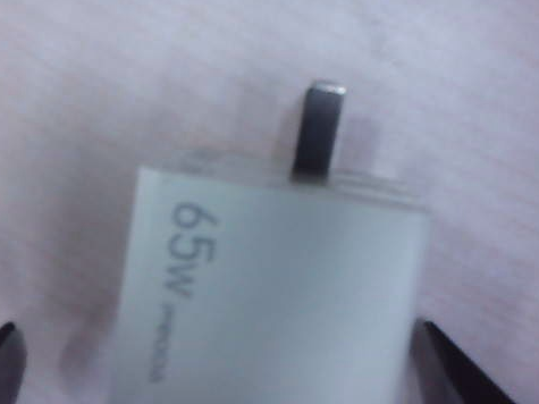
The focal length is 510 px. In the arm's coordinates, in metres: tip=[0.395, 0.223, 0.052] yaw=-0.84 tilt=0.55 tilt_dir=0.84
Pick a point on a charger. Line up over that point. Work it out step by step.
Charger: pixel (275, 291)
Going straight down, the gripper lands at: (220, 330)
Offset right in the picture ≈ 0.013 m
Offset up in the picture ≈ 0.017 m
Picture right, in the arm's axes = (cos(yaw), sin(yaw)) = (cos(-0.84), sin(-0.84)) = (0.667, -0.745)
Picture up, in the arm's axes = (-sin(yaw), cos(yaw)) = (0.745, 0.667)
Move = offset right × picture right + offset up × picture up = 0.013 × (0.667, -0.745) + 0.017 × (0.745, 0.667) = (0.021, 0.002) m
Target = tip + move = (0.395, 0.223) + (0.021, 0.002) = (0.416, 0.225) m
Length of the move = √(0.021² + 0.002²) = 0.021 m
Lined up before the move (within 0.02 m)? 0.021 ≥ 0.02, so no
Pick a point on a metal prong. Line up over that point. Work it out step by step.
Metal prong: pixel (319, 127)
Going straight down, the gripper lands at: (220, 330)
Offset right in the picture ≈ 0.018 m
Offset up in the picture ≈ 0.038 m
Picture right, in the arm's axes = (cos(yaw), sin(yaw)) = (cos(-0.84), sin(-0.84)) = (0.667, -0.745)
Picture up, in the arm's axes = (-sin(yaw), cos(yaw)) = (0.745, 0.667)
Move = offset right × picture right + offset up × picture up = 0.018 × (0.667, -0.745) + 0.038 × (0.745, 0.667) = (0.040, 0.012) m
Target = tip + move = (0.395, 0.223) + (0.040, 0.012) = (0.435, 0.235) m
Length of the move = √(0.040² + 0.012²) = 0.042 m
Lined up before the move (within 0.02 m)? 0.042 ≥ 0.02, so no
